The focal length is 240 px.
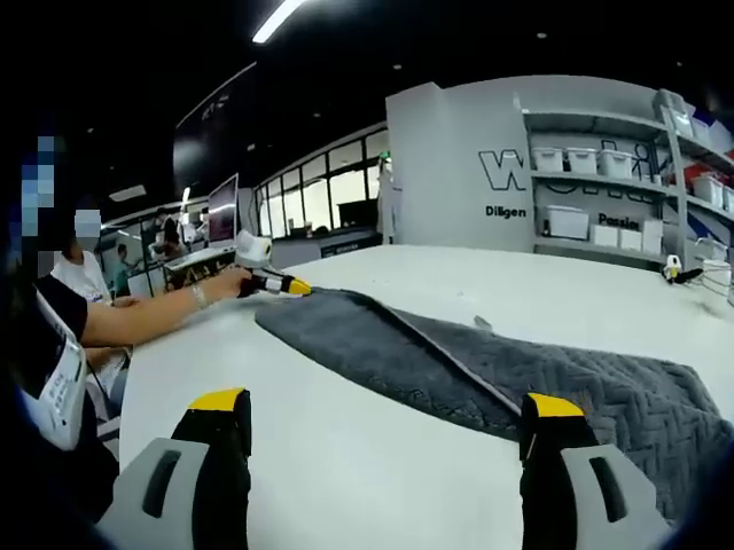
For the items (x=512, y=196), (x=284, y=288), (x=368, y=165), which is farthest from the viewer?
(x=368, y=165)

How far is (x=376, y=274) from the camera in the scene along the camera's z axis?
687 millimetres

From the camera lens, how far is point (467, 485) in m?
0.113

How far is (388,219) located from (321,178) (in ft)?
9.180

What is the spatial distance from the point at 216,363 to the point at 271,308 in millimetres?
198

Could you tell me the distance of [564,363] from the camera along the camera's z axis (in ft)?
0.648

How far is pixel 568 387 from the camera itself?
0.161m

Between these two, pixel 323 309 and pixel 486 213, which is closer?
pixel 323 309

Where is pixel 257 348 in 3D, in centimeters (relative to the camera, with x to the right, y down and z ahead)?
(-17.9, 9.3, 31.6)

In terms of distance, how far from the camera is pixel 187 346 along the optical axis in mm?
314

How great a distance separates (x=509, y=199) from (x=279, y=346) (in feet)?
8.681

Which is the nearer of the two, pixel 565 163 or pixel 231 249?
pixel 231 249

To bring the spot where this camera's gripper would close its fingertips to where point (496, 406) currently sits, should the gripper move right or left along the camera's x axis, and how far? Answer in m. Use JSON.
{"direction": "right", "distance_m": 0.088}

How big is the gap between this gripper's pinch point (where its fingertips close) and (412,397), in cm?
9.1

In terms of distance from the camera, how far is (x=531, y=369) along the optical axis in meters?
0.208

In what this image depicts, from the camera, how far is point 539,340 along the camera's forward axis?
26.8cm

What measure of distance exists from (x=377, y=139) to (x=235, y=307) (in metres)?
4.014

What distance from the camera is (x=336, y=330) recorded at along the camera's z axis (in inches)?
13.86

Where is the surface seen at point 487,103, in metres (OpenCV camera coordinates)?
(1.216, -2.047, 1.961)

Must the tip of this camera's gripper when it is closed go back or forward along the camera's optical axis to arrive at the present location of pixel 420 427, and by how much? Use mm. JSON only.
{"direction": "forward", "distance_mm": 46}

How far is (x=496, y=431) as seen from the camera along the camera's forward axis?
150 millimetres

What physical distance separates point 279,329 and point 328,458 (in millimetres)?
257

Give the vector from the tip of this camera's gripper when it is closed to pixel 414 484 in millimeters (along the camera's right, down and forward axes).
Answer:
(12, 78, -6)

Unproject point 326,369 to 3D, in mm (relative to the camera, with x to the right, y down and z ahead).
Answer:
(-63, 99, 268)

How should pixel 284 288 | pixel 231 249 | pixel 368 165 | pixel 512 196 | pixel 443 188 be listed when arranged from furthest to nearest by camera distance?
1. pixel 368 165
2. pixel 443 188
3. pixel 512 196
4. pixel 231 249
5. pixel 284 288

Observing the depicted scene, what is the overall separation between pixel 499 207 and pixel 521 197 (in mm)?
283

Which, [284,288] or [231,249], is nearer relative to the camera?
[284,288]
